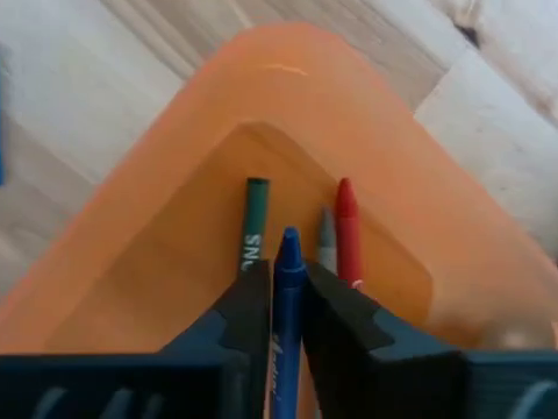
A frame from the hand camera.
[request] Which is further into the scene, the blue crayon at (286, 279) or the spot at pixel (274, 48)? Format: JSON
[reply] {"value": "spot at pixel (274, 48)"}
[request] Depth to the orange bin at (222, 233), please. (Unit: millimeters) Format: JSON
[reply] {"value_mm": 140}
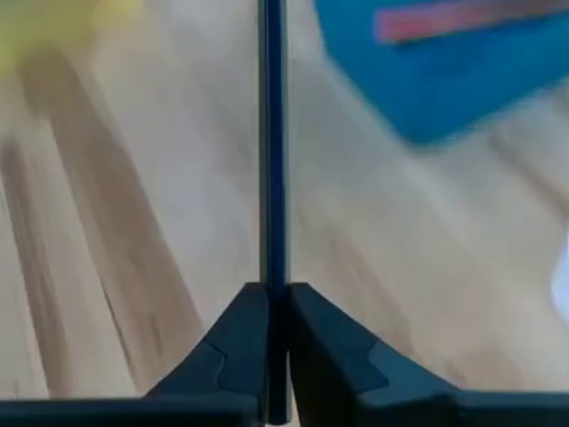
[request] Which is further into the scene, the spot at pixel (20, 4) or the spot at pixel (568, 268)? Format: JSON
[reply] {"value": "spot at pixel (20, 4)"}
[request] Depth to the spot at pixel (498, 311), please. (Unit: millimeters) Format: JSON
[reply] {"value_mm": 216}
